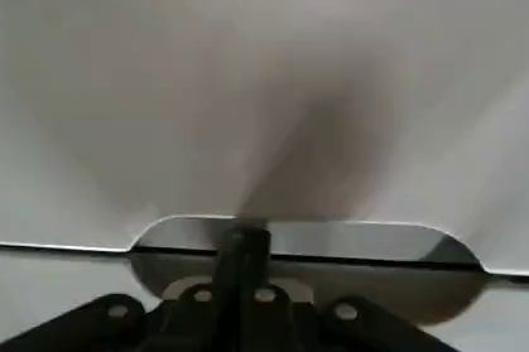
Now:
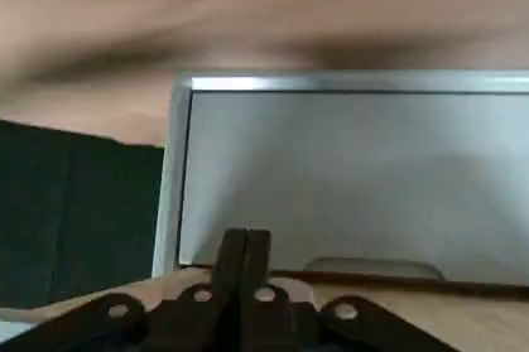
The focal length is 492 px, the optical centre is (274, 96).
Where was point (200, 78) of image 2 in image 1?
out of view
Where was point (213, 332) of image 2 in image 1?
on the gripper
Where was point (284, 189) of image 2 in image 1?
[94, 65]
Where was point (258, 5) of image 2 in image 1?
out of view
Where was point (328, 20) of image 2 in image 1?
out of view
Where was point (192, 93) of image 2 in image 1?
out of view
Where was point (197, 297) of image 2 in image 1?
on the gripper
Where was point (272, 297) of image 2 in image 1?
on the gripper
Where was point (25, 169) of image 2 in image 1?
out of view
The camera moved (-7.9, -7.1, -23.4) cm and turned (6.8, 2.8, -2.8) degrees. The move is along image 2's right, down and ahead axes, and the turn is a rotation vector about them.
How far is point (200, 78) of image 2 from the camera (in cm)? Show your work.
Match in image 1: out of view, so can't triangulate
Depth: about 43.3 cm
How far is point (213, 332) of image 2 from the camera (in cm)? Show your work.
Match in image 1: it moves with the camera, so can't triangulate
Depth: about 10.3 cm
